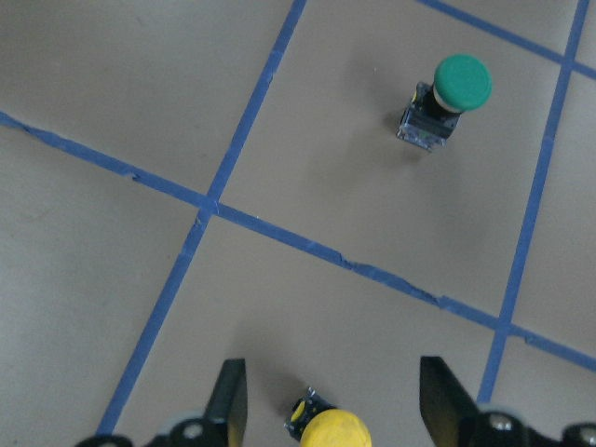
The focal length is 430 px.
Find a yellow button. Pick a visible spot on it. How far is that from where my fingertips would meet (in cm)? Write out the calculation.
Where the fingertips would meet: at (331, 379), depth ≈ 16.0 cm
Yellow button: at (336, 427), depth ≈ 24.3 cm
Ahead = object depth − fingertip depth = 24.3 − 16.0 = 8.3 cm
Right of the fingertips ≈ 0.9 cm
Down from the fingertips ≈ 5.7 cm
Straight-line distance = √(ahead² + right² + down²) = √(8.3² + 0.9² + 5.7²) = 10.1 cm
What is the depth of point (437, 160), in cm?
34.7
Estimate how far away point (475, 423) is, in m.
0.110
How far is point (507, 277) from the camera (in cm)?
33.4
